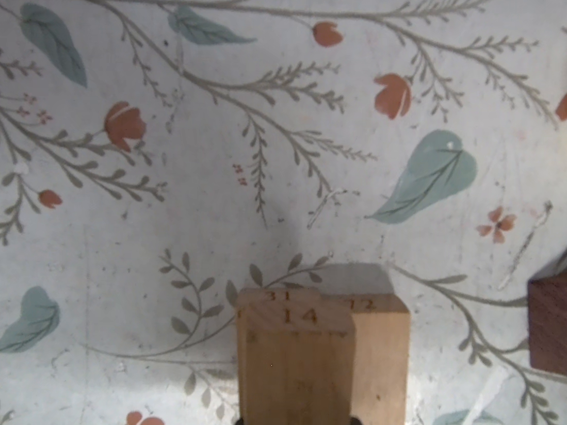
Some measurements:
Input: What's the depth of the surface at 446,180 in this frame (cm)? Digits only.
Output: 10.5
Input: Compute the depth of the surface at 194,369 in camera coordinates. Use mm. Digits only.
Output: 112
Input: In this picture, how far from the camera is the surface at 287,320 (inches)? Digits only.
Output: 3.1
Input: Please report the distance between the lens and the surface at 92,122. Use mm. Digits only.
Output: 104
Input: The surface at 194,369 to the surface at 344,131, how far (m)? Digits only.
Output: 0.085
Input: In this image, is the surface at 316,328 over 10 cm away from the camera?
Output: No
